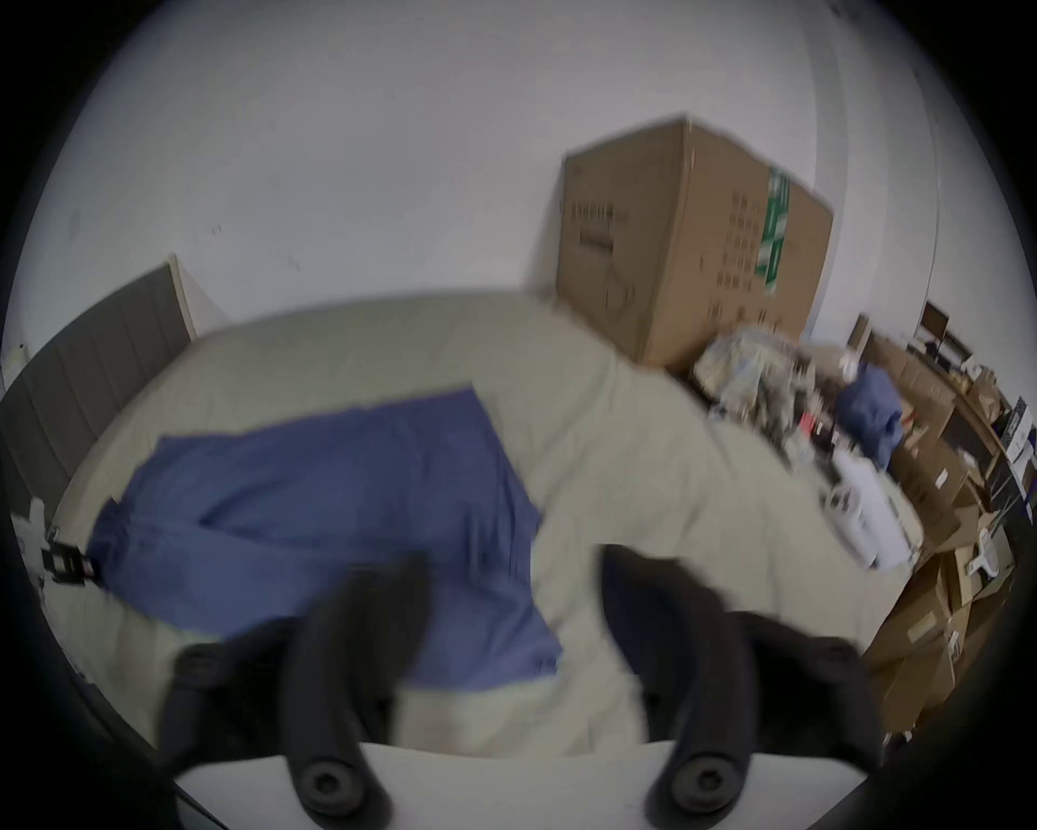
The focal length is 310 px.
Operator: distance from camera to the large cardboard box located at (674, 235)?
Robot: Looks like 41.1 cm.
